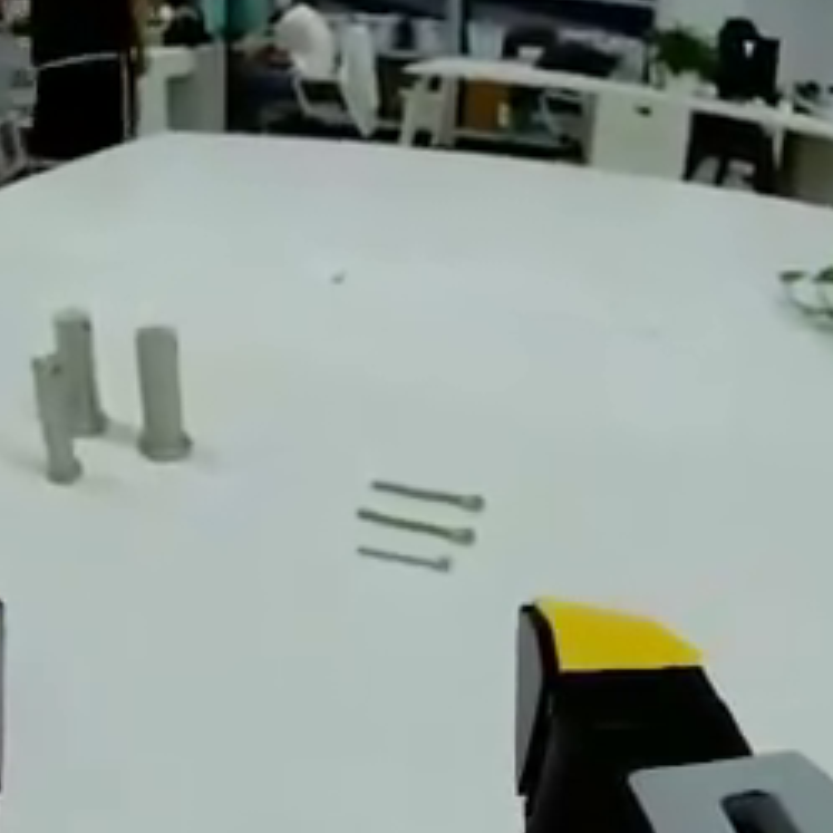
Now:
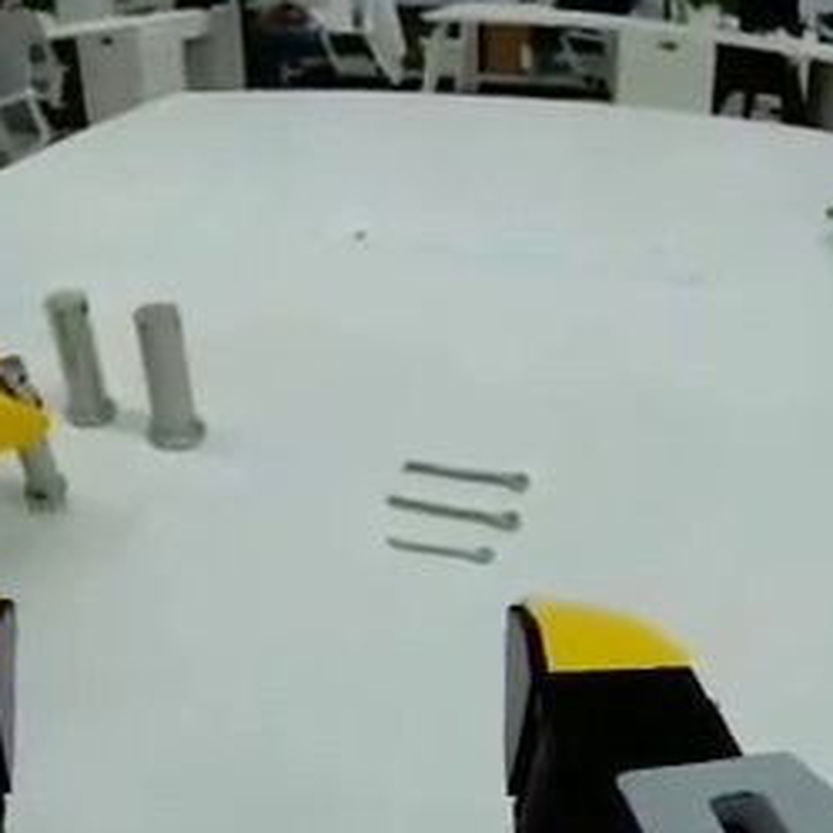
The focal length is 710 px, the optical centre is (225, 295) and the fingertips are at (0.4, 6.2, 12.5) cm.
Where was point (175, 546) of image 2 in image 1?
[162, 551]
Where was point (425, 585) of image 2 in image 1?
[393, 594]
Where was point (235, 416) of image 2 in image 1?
[221, 432]
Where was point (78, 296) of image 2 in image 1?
[82, 315]
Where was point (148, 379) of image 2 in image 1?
[143, 395]
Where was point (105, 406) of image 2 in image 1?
[98, 418]
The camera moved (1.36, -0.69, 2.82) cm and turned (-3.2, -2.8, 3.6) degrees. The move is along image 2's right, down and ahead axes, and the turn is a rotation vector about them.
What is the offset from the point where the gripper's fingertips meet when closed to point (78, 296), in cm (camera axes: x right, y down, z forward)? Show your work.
Same point in image 1: (82, 315)
Lens distortion: small
Corrected for the turn = (82, 315) rotated by (3.2, 2.8, -3.6) degrees = (118, 283)
Disparity in x = 118 - 78 = 40 px
Pixels from centre = 118 - 225 = -107 px
Depth = (focal length × move right - pixels from centre × move ahead) / disparity = (710 × 1.36 - (-107) × 2.82) / 40 = (965.6 - (-301.74)) / 40 = 1267.34 / 40 = 31.7 cm
Right of the camera = (x - centre x) × depth / focal length = (78 - 225) × 31.7 / 710 = -6.6 cm
Down from the camera = (y - centre y) × depth / focal length = (296 - 295) × 31.7 / 710 = 0.0 cm
Offset = (right, down, depth) - fingertips = (-6.6, 0.0, 31.7) - (0.4, 6.2, 12.5) = (-7.0, -6.2, 19.2) cm
Would the fingertips close on that exact spot? no
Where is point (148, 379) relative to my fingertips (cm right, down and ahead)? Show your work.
Same point in image 1: (143, 395)
Lens distortion: small
Corrected for the turn = (143, 395) rotated by (3.2, 2.8, -3.6) degrees = (184, 358)
Disparity in x = 184 - 148 = 36 px
Pixels from centre = 184 - 225 = -41 px
Depth = (focal length × move right - pixels from centre × move ahead) / disparity = (710 × 1.36 - (-41) × 2.82) / 36 = (965.6 - (-115.62)) / 36 = 1081.22 / 36 = 30.0 cm
Right of the camera = (x - centre x) × depth / focal length = (148 - 225) × 30.0 / 710 = -3.3 cm
Down from the camera = (y - centre y) × depth / focal length = (379 - 295) × 30.0 / 710 = 3.5 cm
Offset = (right, down, depth) - fingertips = (-3.3, 3.5, 30.0) - (0.4, 6.2, 12.5) = (-3.7, -2.7, 17.5) cm
Would the fingertips close on that exact spot? no
